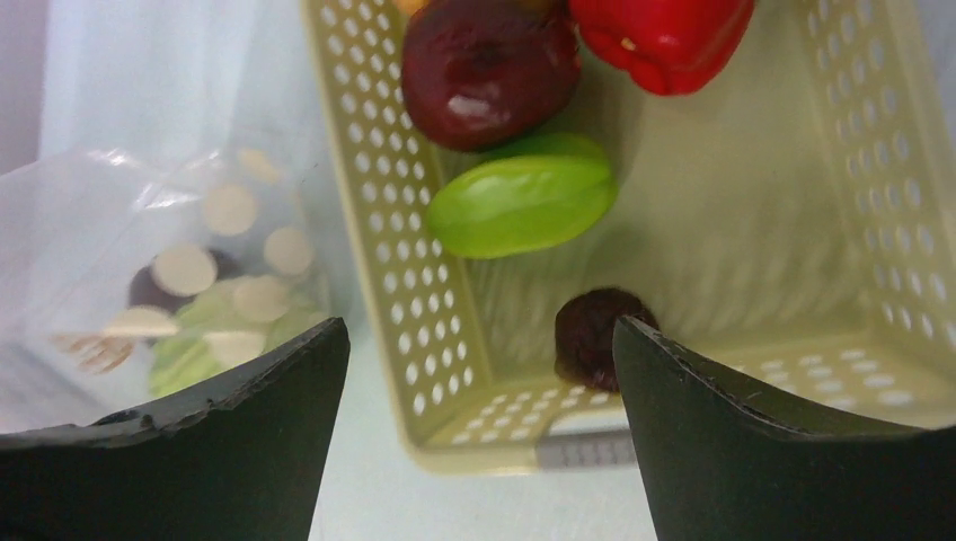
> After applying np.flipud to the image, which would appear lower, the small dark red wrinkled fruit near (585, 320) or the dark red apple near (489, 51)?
The dark red apple
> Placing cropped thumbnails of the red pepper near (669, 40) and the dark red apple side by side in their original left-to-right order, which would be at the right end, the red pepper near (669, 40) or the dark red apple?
The red pepper
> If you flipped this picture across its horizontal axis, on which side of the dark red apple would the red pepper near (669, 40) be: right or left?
Right
